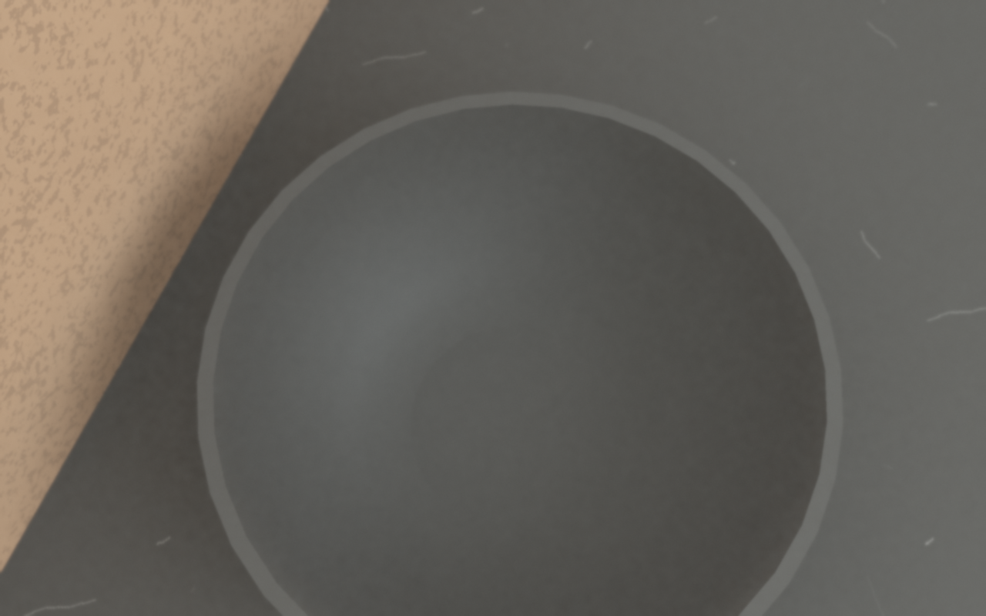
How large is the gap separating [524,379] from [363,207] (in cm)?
5.4

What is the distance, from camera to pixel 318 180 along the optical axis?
8.49 inches

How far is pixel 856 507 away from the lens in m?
0.24

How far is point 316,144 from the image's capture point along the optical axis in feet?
0.88

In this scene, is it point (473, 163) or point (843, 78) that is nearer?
point (473, 163)

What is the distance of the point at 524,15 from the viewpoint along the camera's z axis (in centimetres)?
28.1

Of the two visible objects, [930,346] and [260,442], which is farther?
[930,346]

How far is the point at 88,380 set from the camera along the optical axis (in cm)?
23.8

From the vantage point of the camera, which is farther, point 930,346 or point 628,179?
point 930,346

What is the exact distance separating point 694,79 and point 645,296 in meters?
0.07

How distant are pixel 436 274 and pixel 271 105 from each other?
66mm

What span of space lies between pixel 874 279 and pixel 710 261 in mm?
53

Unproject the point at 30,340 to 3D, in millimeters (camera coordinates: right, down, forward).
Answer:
(-89, 6, 208)

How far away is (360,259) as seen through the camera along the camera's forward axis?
238mm

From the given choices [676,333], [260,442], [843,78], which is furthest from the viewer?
[843,78]

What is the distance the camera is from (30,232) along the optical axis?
0.19 metres

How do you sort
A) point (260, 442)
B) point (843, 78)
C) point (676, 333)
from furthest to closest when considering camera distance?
point (843, 78) → point (676, 333) → point (260, 442)

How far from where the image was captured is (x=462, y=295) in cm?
25.1

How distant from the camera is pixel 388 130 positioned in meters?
0.22

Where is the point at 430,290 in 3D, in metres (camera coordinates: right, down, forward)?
(-0.014, -0.004, 0.248)

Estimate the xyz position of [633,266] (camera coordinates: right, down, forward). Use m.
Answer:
(0.032, -0.010, 0.244)

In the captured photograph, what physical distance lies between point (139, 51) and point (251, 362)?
6.4cm

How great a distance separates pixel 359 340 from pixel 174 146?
5.8cm
